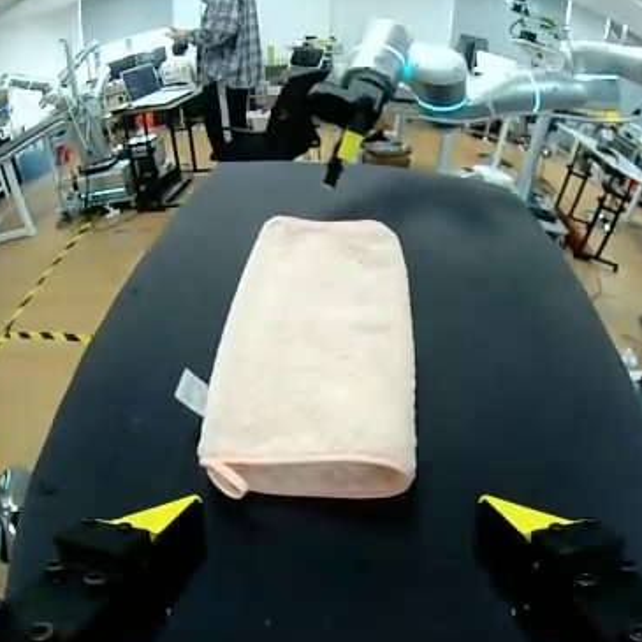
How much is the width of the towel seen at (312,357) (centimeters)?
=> Around 17.5 cm
